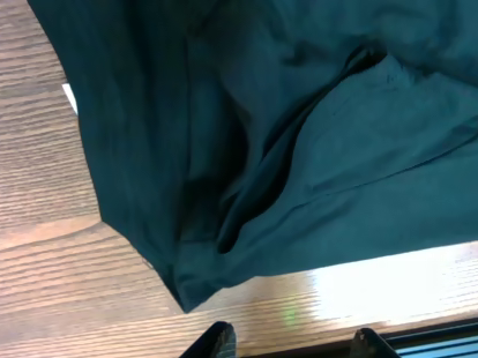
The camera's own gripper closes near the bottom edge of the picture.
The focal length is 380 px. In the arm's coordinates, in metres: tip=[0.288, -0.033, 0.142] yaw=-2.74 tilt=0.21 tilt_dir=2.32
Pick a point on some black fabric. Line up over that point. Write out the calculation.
Black fabric: at (319, 133)
Where the gripper would land: (276, 109)
Gap right in the image ≈ 0.025 m
Gap up in the image ≈ -0.015 m
Image right, in the arm's axes = (cos(yaw), sin(yaw)) = (cos(-2.74), sin(-2.74)) = (-0.920, -0.391)
Image up, in the arm's axes = (-sin(yaw), cos(yaw)) = (0.391, -0.920)
Move = gap right × image right + gap up × image up = 0.025 × (-0.920, -0.391) + (-0.015) × (0.391, -0.920) = (-0.029, 0.004) m
Goal = tip + move = (0.288, -0.033) + (-0.029, 0.004) = (0.259, -0.029) m
Distance to move = √((-0.029)² + 0.004²) = 0.029 m
Lined up before moving (within 0.02 m)? 0.029 ≥ 0.02, so no
